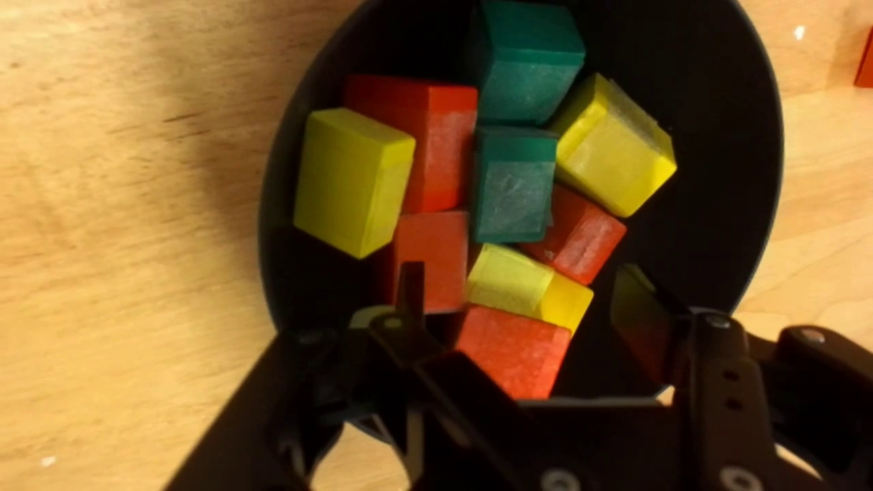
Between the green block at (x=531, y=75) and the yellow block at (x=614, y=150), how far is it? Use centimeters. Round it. Roughly 4 centimeters
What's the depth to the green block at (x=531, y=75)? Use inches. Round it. Roughly 7 inches
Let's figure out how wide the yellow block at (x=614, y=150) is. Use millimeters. Roughly 45 millimeters
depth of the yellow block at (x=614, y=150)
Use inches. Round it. Roughly 7 inches
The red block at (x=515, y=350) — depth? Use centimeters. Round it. Roughly 19 centimeters
